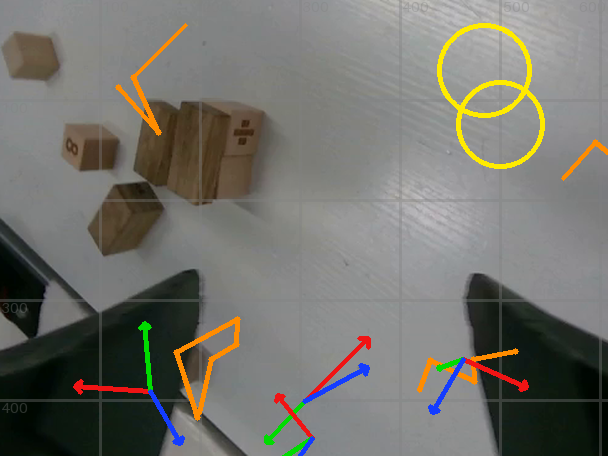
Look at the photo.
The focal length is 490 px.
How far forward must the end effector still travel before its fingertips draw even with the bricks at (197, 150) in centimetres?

Roughly 14.0 centimetres ahead of the tips.

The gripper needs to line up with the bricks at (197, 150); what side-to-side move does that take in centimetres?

Roughly 8.9 centimetres left for the bricks at (197, 150).

